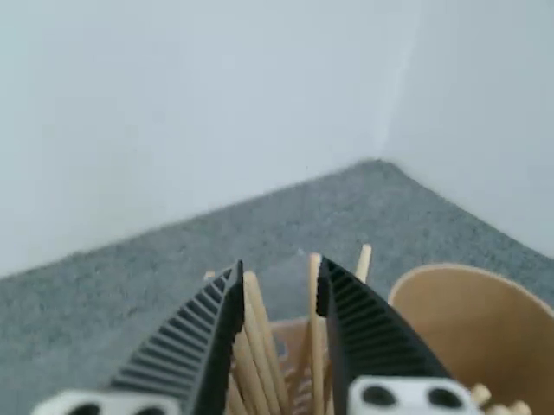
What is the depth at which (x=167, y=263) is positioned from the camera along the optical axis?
42.3cm

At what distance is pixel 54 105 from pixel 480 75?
529mm

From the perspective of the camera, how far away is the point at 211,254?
0.445 meters

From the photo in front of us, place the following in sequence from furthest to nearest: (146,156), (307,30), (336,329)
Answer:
1. (307,30)
2. (146,156)
3. (336,329)

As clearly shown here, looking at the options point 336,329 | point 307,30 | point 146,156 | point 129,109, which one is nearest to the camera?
point 336,329

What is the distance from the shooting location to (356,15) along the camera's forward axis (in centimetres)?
51.0

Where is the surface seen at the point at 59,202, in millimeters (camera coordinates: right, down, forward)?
(-209, -6, 379)

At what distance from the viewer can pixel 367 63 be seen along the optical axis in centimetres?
57.1

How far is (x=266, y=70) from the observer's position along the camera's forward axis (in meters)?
0.461

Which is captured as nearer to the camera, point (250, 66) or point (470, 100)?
point (250, 66)

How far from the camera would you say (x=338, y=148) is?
627 millimetres

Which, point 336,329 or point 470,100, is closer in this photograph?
point 336,329

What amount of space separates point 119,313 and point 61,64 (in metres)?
0.219

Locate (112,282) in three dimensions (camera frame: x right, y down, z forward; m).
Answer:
(-0.162, 0.072, 0.388)

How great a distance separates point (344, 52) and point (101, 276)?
16.13 inches

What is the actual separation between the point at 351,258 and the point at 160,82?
285mm

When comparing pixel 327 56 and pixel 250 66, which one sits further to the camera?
pixel 327 56

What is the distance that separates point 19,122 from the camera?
324 mm

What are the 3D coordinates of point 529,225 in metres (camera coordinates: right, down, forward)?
(0.359, 0.023, 0.556)

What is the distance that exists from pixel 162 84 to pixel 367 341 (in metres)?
0.359

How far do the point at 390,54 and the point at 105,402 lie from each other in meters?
0.625

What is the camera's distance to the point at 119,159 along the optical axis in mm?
398

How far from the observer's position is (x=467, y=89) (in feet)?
1.856
